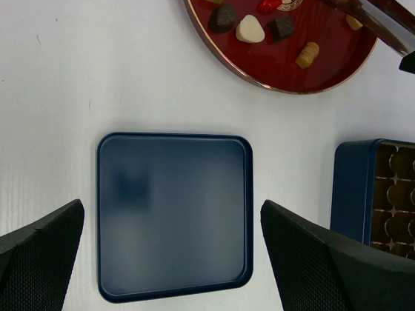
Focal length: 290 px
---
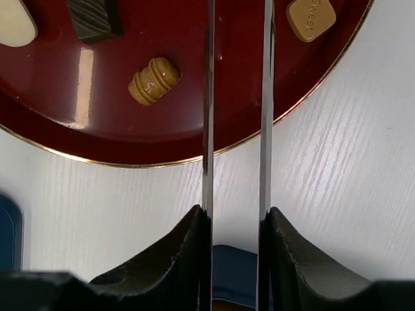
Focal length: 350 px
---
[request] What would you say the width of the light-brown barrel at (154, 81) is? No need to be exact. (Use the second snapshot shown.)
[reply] 2 cm
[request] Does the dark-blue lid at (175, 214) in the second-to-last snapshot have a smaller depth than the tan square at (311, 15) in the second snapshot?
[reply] no
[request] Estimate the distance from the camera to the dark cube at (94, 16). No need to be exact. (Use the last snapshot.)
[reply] 20 cm
